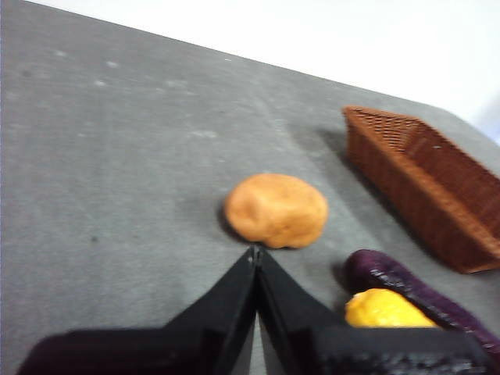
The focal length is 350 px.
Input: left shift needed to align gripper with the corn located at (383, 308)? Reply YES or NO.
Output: NO.
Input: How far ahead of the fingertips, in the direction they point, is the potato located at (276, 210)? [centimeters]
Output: Roughly 13.3 centimeters.
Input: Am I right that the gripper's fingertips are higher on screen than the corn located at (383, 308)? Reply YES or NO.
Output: YES.
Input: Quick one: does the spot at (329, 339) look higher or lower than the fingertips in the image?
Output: Lower.
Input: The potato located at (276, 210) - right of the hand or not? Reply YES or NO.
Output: YES.
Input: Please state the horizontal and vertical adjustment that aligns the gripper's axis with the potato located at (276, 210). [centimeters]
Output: Right 1.6 centimeters, down 3.9 centimeters.
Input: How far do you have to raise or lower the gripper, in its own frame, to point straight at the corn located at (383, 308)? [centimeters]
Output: Down 9.3 centimeters.
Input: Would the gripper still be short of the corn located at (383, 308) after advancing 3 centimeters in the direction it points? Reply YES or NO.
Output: YES.
